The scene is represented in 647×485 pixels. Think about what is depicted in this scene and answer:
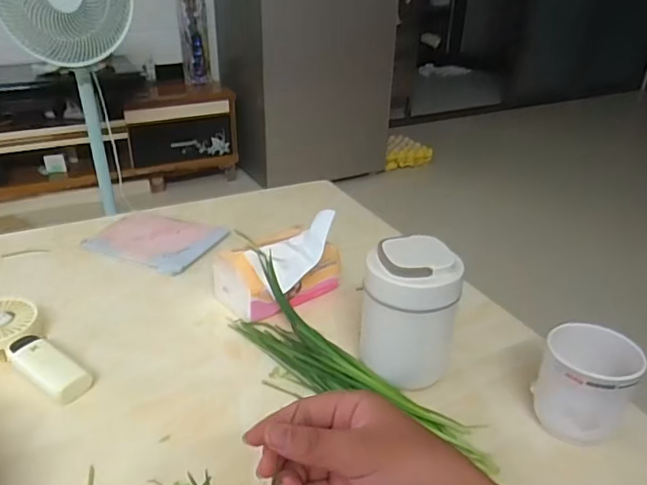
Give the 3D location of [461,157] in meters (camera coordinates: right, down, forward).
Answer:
(0.507, -0.314, 2.051)

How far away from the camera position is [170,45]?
6.517ft

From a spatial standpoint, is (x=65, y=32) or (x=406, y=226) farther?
(x=406, y=226)

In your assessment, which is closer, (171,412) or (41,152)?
(171,412)

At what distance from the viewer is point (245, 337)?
59.3 centimetres

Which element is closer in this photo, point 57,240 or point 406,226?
point 57,240

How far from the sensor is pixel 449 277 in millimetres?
497

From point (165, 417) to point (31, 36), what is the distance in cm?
117.2

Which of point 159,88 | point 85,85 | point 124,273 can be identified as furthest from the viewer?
point 159,88

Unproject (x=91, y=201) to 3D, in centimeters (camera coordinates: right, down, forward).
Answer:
(-82.5, -14.5, 184.7)

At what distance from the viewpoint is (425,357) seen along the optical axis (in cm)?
53.2

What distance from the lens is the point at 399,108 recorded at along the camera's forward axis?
2382 millimetres

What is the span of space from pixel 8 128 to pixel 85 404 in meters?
1.623

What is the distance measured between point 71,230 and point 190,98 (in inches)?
51.16

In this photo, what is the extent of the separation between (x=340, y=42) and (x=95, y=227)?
122.1 cm

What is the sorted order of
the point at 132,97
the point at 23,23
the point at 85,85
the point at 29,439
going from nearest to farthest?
the point at 29,439, the point at 23,23, the point at 85,85, the point at 132,97

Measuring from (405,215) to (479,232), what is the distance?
0.282 meters

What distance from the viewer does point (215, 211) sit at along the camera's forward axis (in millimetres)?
900

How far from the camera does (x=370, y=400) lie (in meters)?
0.321

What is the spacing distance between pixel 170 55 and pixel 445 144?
107.2 cm

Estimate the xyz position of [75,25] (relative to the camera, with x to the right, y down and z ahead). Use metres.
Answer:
(-0.613, -0.536, 1.301)

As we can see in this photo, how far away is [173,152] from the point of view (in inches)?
74.04

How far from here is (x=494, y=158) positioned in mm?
2063
